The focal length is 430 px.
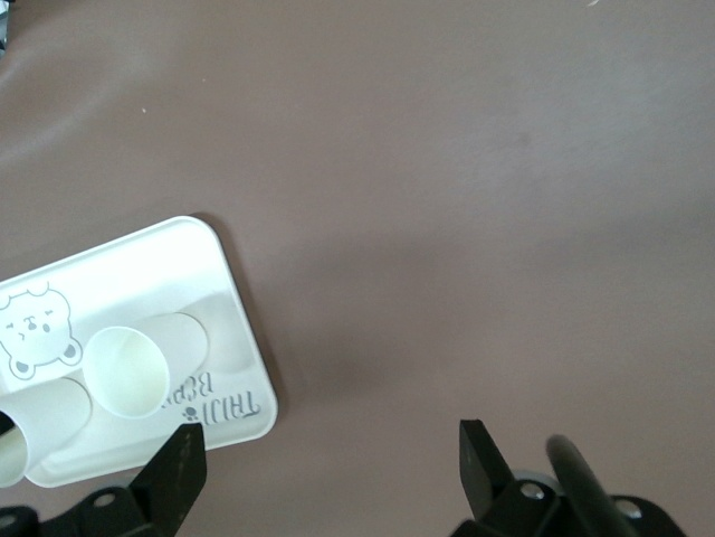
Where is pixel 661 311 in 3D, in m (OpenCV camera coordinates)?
(0.244, 0.033, 0.347)

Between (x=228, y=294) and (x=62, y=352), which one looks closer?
(x=228, y=294)

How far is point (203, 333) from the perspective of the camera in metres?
0.409

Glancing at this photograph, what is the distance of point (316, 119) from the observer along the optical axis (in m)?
0.368

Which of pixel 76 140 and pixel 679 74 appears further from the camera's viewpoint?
pixel 76 140

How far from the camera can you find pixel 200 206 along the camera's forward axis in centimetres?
39.6

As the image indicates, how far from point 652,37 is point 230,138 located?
0.343m

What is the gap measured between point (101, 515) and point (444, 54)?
1.178ft

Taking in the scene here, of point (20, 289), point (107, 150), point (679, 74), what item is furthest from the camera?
point (20, 289)

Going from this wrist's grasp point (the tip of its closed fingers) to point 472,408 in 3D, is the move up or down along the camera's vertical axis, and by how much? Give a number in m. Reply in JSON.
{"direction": "down", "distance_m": 0.064}

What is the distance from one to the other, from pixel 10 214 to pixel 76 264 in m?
0.086

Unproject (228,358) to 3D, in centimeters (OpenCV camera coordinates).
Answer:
(-12.6, 8.4, 41.3)

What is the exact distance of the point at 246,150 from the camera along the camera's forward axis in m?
0.381

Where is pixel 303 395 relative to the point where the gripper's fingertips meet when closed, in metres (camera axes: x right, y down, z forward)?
(-0.043, 0.059, 0.245)

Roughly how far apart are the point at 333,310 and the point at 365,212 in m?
0.093

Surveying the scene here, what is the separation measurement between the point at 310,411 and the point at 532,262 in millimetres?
242

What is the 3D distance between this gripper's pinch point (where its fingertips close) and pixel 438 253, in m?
0.231

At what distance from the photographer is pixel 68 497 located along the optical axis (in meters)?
0.477

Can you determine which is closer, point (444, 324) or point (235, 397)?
point (444, 324)

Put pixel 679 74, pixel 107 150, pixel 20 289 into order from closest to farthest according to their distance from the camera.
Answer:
pixel 679 74 → pixel 107 150 → pixel 20 289

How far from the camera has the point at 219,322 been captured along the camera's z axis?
1.341ft

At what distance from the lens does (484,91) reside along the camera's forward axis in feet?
1.127

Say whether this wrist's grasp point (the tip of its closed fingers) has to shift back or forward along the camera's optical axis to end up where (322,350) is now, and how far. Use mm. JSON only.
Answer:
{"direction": "forward", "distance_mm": 235}

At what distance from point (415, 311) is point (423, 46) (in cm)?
21.9

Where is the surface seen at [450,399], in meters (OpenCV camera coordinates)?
(0.081, 0.116, 0.387)

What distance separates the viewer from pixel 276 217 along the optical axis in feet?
1.269

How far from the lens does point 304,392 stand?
0.408m
